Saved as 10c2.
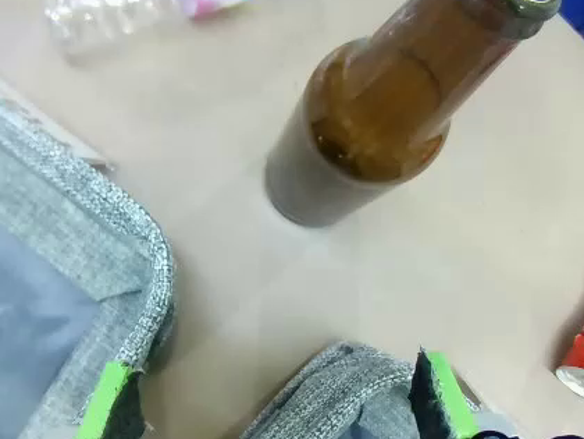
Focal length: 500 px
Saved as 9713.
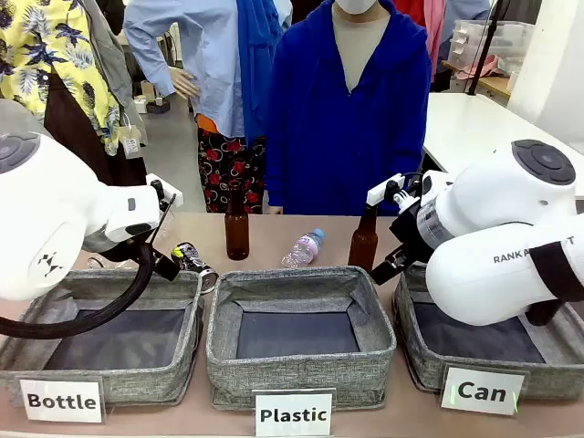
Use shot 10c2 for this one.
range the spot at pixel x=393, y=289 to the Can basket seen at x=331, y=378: 9.3 cm
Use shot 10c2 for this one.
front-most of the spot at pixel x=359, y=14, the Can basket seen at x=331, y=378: the Can basket seen at x=331, y=378
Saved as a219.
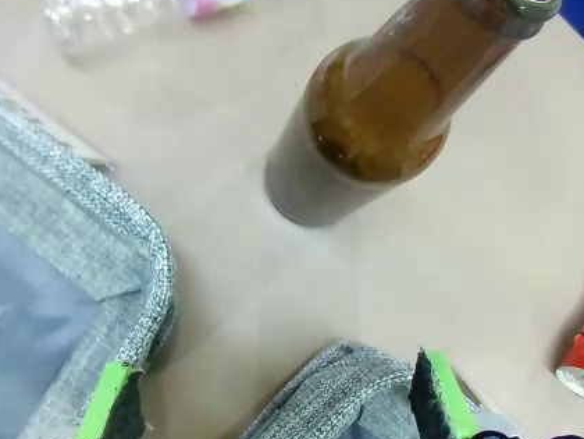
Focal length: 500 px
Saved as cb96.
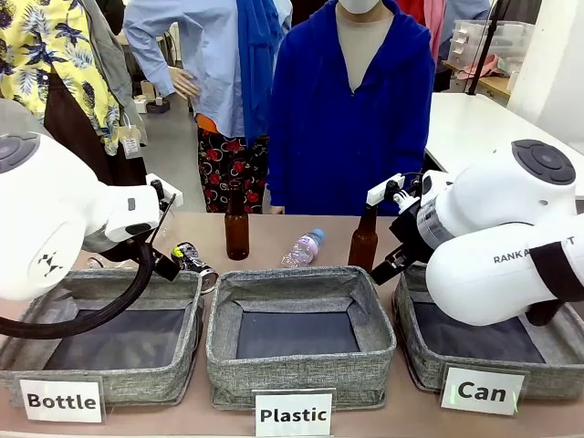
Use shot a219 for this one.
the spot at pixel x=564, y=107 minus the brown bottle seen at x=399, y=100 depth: 17.7 cm
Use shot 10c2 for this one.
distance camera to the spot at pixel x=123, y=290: 23.4 cm
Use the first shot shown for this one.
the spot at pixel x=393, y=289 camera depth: 27.7 cm
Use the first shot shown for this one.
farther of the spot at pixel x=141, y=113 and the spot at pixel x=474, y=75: the spot at pixel x=141, y=113
